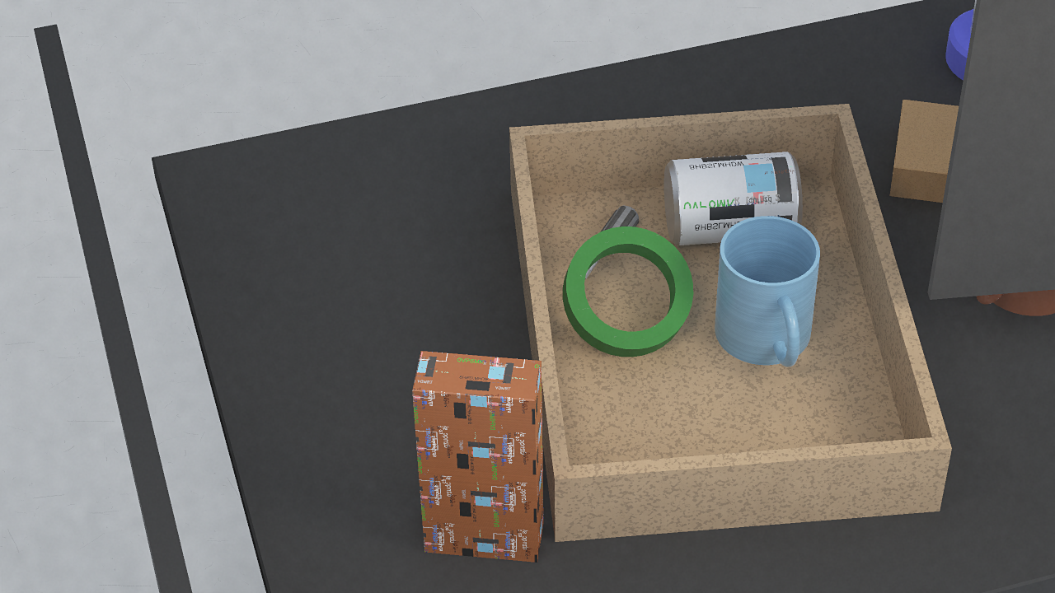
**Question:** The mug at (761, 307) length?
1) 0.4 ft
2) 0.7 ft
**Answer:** 1)

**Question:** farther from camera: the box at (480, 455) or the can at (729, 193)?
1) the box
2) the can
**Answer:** 2)

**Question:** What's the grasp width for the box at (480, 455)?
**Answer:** 0.3 ft

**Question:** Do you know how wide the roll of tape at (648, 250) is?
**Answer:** 0.3 ft

